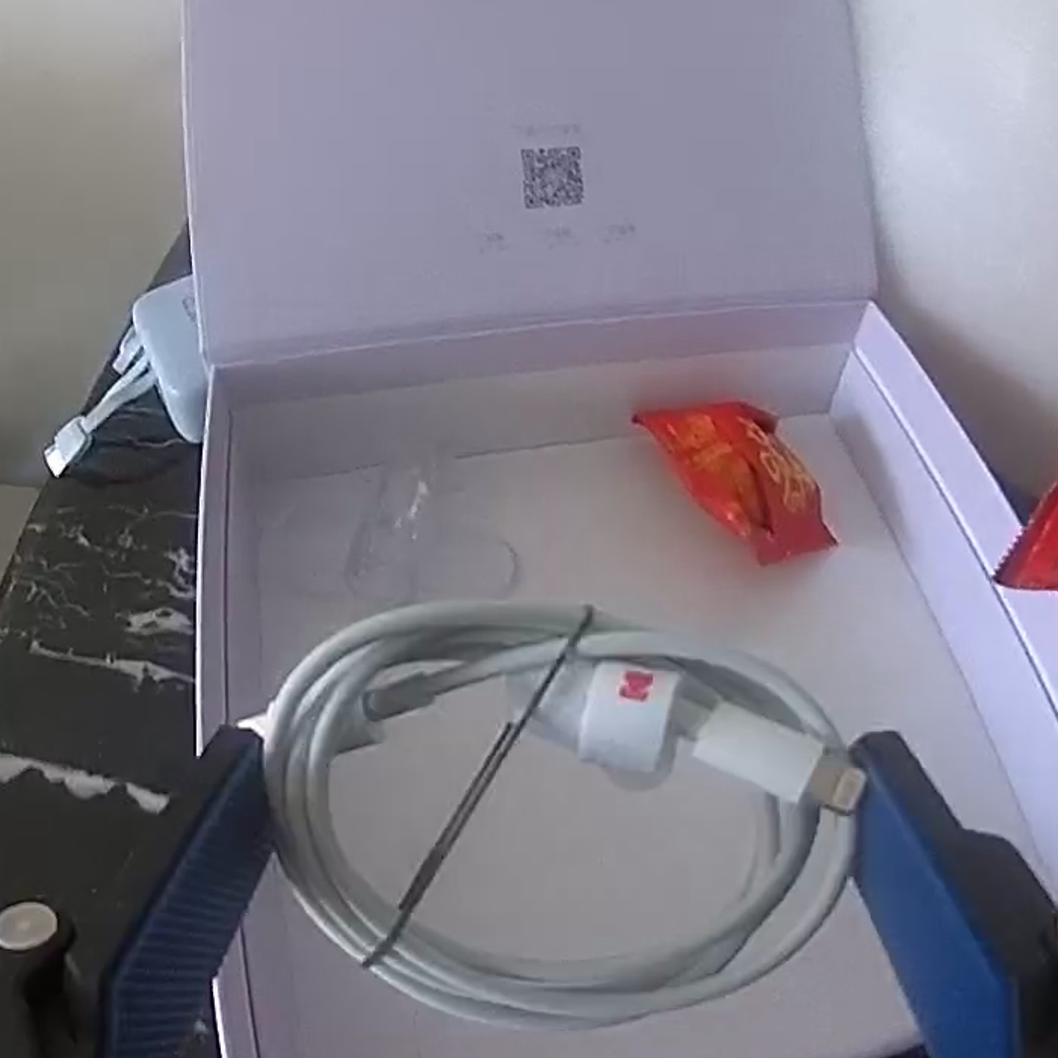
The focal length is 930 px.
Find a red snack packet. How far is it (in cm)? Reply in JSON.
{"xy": [730, 455], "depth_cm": 28.6}
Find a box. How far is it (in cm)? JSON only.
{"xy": [529, 176], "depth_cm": 27.4}
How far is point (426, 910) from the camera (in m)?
0.22
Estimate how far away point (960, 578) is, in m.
0.27
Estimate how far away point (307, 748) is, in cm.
10.7
